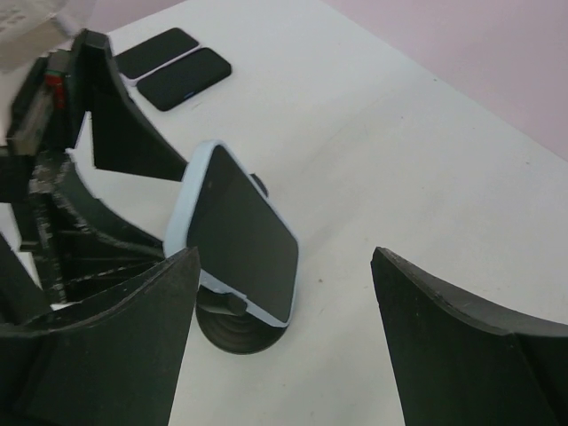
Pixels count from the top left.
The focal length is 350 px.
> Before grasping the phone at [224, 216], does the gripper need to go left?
Yes.
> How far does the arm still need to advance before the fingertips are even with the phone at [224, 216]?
4.0 centimeters.
